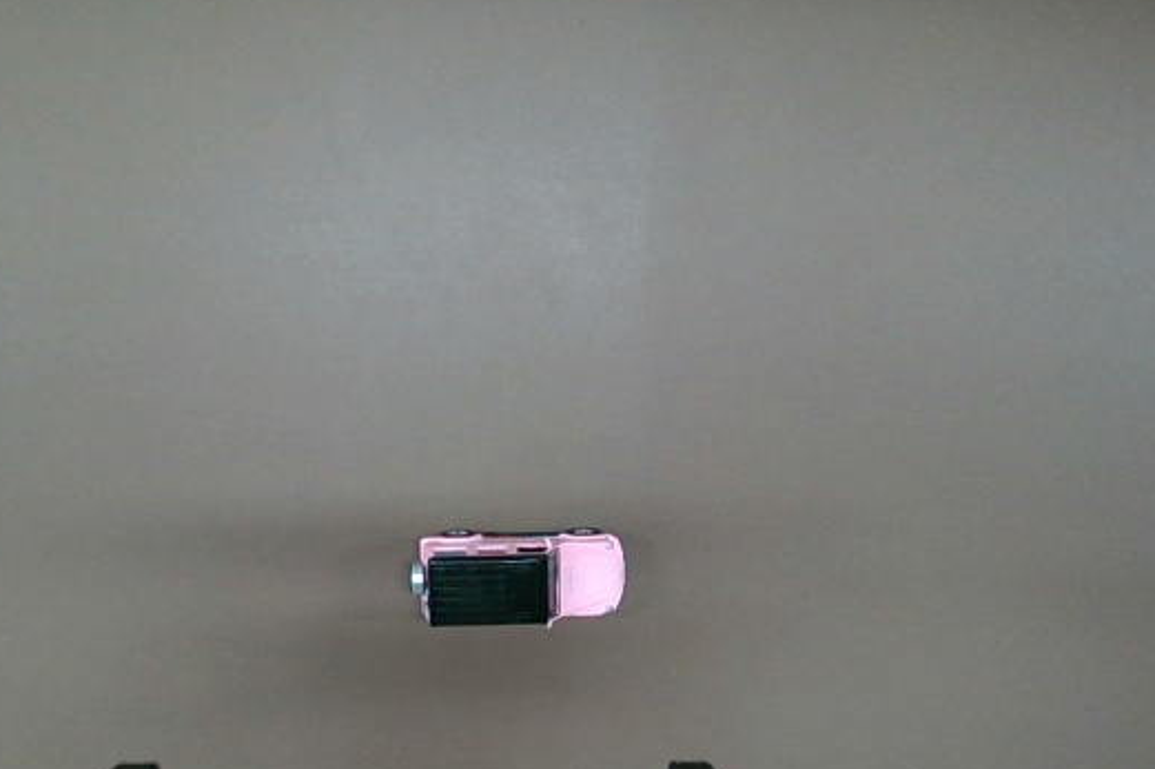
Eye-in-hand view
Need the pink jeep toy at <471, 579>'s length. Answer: I'd say 12.9 centimeters.
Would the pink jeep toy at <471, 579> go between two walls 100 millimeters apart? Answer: Yes
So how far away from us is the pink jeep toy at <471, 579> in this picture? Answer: Roughly 50.1 centimeters from the viewpoint.
